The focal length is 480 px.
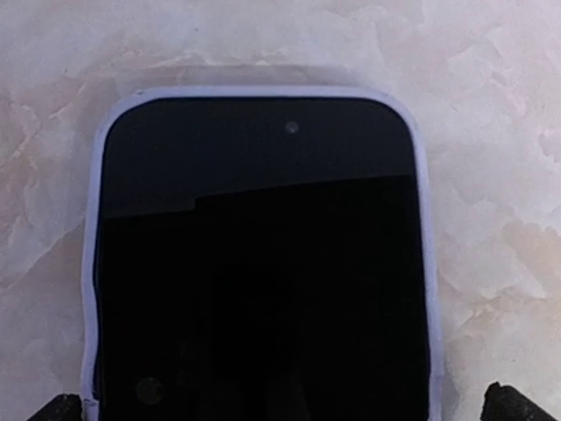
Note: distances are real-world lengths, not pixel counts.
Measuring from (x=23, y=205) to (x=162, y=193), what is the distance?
0.133 ft

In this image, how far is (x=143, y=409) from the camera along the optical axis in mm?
92

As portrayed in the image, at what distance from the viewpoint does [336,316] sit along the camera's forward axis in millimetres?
98

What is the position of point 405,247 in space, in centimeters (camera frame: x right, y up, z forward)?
(2.7, -0.8, 10.1)

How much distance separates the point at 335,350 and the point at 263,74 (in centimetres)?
6.9

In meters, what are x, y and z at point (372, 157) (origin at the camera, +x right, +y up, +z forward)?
(0.020, 0.012, 0.103)

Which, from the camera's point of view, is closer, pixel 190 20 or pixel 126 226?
pixel 126 226

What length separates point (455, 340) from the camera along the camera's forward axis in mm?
109

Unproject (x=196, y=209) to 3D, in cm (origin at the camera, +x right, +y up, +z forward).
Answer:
(-1.8, 0.0, 9.9)

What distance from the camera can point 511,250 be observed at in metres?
0.11

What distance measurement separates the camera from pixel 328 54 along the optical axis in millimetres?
121

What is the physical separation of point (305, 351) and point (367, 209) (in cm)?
3.3

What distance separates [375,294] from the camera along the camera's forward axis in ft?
0.33

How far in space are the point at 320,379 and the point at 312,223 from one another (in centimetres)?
3.3

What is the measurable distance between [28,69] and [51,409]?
88 millimetres

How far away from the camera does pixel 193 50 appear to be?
119 mm

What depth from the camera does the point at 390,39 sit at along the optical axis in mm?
123

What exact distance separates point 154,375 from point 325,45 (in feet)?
0.30

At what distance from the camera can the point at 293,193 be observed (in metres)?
0.10

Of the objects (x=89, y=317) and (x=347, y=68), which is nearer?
(x=89, y=317)
